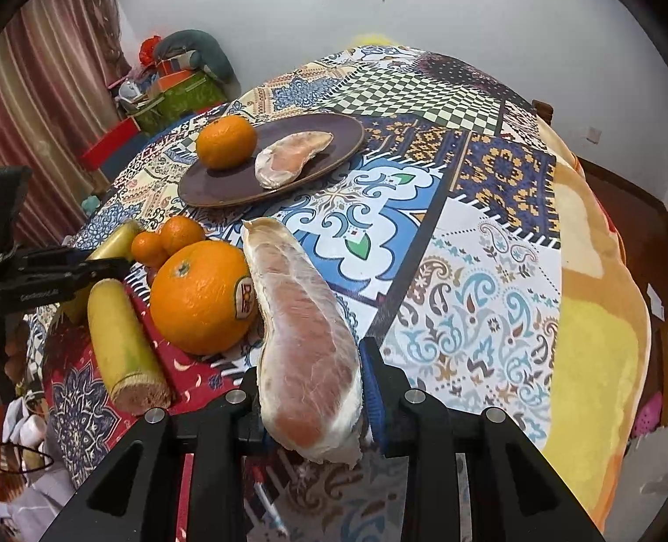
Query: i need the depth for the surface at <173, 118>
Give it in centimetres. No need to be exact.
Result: About 116 cm from the camera.
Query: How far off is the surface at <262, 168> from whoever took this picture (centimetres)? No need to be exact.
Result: Estimated at 19 cm.
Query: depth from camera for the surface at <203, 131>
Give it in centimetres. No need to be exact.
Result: I'd say 23 cm.
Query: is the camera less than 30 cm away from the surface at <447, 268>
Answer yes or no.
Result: Yes
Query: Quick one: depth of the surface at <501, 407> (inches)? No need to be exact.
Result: About 4 in.
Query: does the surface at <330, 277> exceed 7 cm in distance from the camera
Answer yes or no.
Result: Yes
